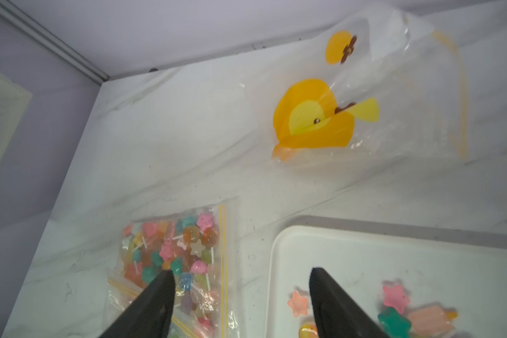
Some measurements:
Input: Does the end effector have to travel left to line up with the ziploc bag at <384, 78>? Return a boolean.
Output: False
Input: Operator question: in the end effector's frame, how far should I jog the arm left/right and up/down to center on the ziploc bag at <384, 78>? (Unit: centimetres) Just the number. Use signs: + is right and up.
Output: (18.4, 7.4)
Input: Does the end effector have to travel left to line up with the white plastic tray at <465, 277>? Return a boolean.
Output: False
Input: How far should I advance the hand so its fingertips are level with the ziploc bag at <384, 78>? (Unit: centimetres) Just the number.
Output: 20.8
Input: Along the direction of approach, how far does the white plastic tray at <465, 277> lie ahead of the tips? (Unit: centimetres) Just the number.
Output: 5.0
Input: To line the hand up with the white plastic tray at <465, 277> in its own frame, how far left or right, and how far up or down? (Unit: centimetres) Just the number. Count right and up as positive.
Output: (19.6, -6.6)
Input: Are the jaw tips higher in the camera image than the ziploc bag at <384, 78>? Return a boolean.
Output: False
